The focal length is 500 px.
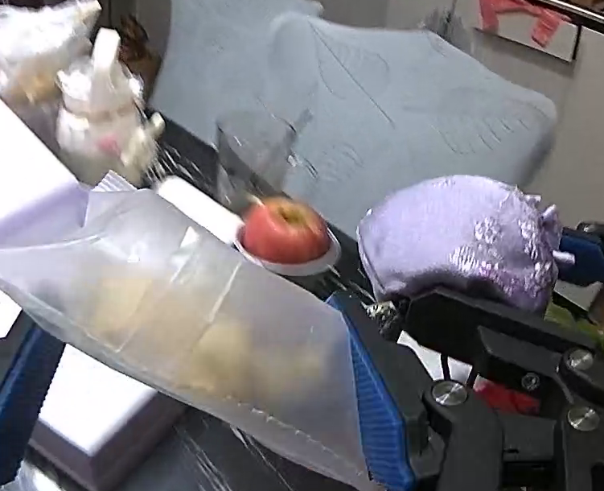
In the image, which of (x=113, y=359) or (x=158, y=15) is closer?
(x=113, y=359)

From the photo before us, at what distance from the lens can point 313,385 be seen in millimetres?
103

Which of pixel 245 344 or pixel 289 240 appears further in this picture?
pixel 289 240

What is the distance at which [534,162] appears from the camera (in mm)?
548

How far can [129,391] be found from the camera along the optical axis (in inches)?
13.76

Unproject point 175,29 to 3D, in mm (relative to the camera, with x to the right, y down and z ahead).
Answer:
(-285, -505, 1049)

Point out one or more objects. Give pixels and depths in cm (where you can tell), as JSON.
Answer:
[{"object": "white plush toy", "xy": [102, 112], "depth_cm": 46.5}, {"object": "pale blue pillow", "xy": [368, 104], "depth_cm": 67.4}, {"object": "glass", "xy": [255, 145]}, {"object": "clear plastic bag", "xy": [182, 322]}, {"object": "red apple", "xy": [284, 229], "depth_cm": 42.6}]

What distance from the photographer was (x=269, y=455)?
33.6 centimetres

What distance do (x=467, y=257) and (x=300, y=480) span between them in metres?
0.26

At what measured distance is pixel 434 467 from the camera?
0.245ft

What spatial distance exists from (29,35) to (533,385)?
2.015 ft

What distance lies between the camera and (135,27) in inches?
94.29

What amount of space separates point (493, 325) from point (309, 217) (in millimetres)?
334

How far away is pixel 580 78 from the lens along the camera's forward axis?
1349mm

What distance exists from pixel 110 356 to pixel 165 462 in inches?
10.64

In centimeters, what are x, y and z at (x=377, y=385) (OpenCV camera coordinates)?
(1.5, 2.6, 9.0)

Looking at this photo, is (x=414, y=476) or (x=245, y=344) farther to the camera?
(x=245, y=344)

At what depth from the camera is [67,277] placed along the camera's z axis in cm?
8.4
